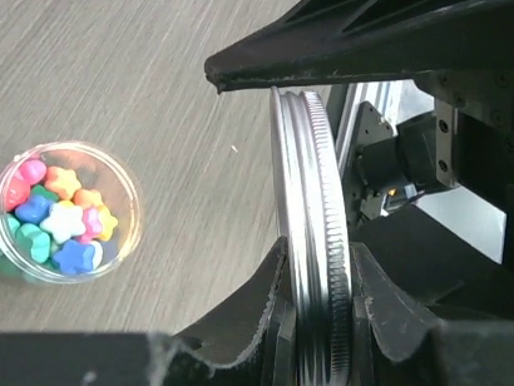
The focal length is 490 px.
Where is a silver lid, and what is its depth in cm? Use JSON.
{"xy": [312, 224], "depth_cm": 9.7}
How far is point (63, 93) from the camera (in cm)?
35.3
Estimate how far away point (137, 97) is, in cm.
40.0
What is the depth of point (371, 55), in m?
0.127
